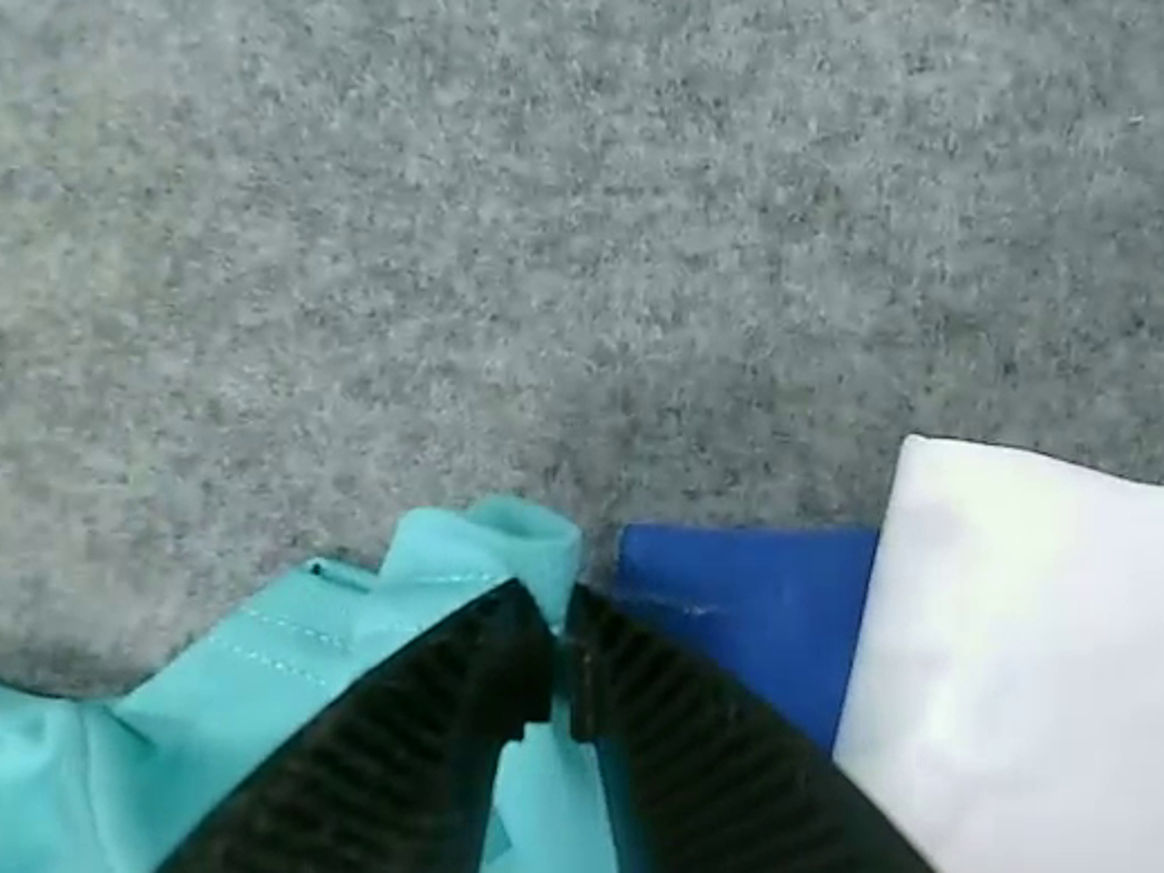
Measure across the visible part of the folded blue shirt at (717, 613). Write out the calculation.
True span ~ 4.0 cm
Opposite edges: (614, 592), (855, 641)
Apparent span = sqrt((855 - 614)**2 + (641 - 592)**2) = 246 px
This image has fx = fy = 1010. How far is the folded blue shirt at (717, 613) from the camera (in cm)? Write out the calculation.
Depth = focal length * true span / apparent span = 1010 * 4.0 / 246 = 16.4 cm
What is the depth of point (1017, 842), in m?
0.151
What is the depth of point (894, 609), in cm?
15.8
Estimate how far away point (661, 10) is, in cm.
17.3
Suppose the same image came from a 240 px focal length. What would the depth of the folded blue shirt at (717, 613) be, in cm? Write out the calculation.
Depth = focal length * true span / apparent span = 240 * 4.0 / 246 = 3.9 cm
